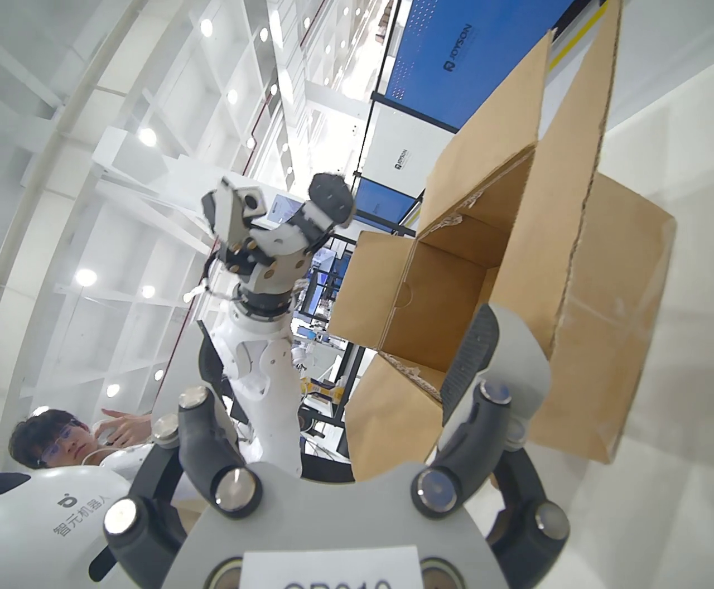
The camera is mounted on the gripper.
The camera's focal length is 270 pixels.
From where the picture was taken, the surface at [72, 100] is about 259 centimetres away.
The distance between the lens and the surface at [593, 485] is 23 centimetres.
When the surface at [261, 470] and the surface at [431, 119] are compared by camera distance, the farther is the surface at [431, 119].
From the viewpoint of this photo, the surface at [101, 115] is 275 centimetres away.
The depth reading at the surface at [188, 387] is 8 centimetres.
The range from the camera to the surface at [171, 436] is 8 centimetres.
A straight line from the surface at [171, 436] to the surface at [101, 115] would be 431 centimetres long.
